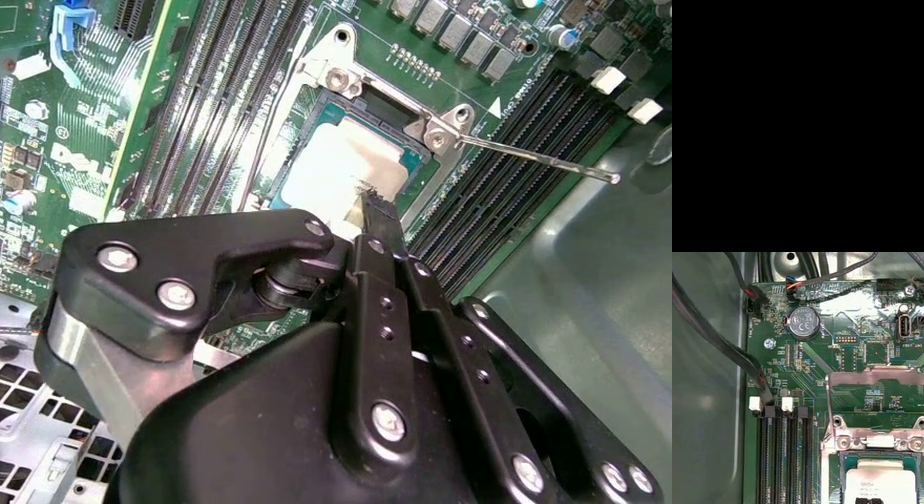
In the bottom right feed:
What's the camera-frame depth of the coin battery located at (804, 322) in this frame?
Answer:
Seen from the camera, the coin battery located at (804, 322) lies at a depth of 19 cm.
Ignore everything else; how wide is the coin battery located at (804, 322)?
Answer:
To fit around the coin battery located at (804, 322), the fingers should spread 2 cm.
